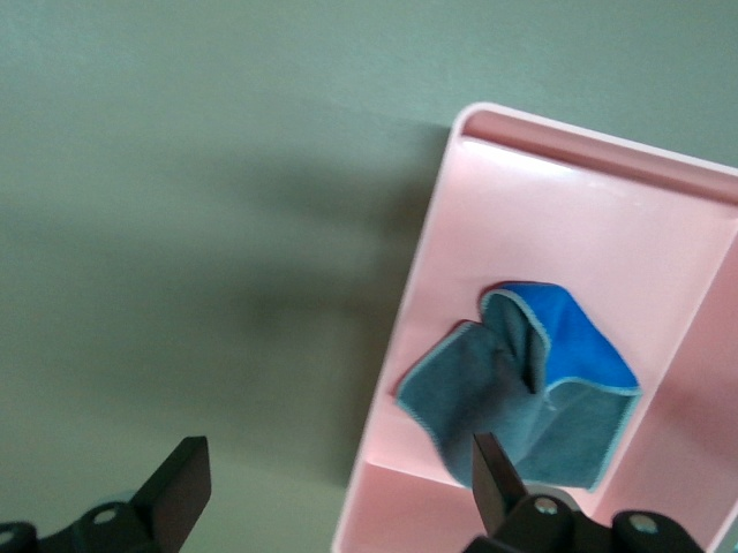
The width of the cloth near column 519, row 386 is 17 centimetres.
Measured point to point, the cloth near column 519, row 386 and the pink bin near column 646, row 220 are 16 centimetres apart.
